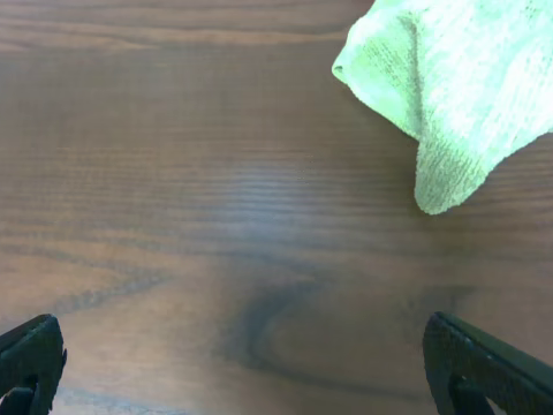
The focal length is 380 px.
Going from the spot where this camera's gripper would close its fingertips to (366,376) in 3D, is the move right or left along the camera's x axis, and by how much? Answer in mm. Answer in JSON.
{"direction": "right", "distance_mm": 53}

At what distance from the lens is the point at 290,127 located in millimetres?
247

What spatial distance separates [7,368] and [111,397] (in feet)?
0.393

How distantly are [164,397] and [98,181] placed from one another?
0.429 feet

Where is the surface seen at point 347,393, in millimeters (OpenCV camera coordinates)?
(33, 87, 178)

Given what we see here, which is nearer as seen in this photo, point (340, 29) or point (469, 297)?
point (469, 297)

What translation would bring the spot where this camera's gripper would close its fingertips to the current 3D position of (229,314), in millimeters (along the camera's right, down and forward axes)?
(-14, 20, 97)

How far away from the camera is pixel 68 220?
0.686 feet

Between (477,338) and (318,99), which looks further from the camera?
(318,99)

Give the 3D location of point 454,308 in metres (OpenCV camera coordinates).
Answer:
(0.090, 0.051, 0.199)

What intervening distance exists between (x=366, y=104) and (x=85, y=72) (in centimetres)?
20.3

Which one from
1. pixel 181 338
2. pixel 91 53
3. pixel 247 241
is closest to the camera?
pixel 181 338

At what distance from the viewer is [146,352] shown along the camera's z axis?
0.590 ft

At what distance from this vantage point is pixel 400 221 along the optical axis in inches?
8.66

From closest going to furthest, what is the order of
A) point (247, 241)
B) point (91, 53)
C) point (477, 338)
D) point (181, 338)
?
point (477, 338), point (181, 338), point (247, 241), point (91, 53)

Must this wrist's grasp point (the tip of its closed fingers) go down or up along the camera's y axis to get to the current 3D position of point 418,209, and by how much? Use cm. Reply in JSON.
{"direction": "up", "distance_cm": 3.4}

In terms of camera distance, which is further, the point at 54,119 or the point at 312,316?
the point at 54,119

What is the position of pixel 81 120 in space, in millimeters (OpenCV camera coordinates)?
(-134, -60, 243)

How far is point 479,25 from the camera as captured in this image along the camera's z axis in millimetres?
209

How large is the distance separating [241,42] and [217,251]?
0.552ft

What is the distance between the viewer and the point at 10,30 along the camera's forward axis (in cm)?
28.1

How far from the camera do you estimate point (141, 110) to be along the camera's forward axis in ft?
0.816

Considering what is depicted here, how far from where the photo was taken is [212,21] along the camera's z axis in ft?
0.955

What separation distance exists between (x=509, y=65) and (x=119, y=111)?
229 mm

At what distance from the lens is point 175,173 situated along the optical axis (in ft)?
0.747

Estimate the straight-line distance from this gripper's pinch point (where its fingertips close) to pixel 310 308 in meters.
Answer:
0.106

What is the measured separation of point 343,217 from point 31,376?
0.566 feet
